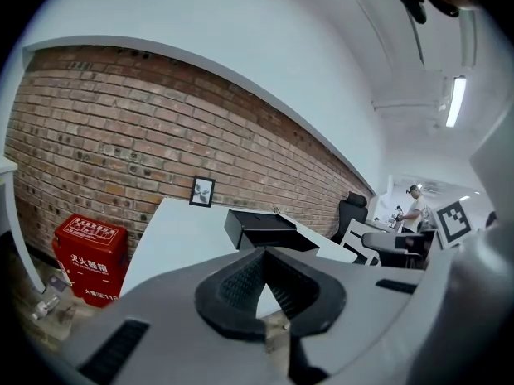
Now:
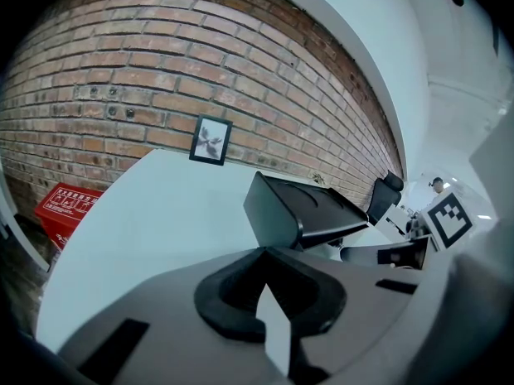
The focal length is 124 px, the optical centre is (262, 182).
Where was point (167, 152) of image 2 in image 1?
[174, 200]
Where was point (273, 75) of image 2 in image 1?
[238, 147]
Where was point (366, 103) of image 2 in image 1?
[310, 148]
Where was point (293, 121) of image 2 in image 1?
[255, 174]
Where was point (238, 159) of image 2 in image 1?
[220, 202]
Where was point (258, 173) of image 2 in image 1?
[230, 210]
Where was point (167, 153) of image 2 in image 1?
[174, 201]
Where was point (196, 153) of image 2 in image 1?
[193, 200]
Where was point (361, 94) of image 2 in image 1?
[305, 143]
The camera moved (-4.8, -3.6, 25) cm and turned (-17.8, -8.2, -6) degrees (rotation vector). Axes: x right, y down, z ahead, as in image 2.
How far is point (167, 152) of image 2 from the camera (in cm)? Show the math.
Match in image 1: (174, 200)
Lens distortion: too large to triangulate
Estimated depth: about 33.9 cm
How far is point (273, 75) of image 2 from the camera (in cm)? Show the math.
Match in image 1: (238, 147)
Lens distortion: too large to triangulate
Estimated depth: about 35.8 cm
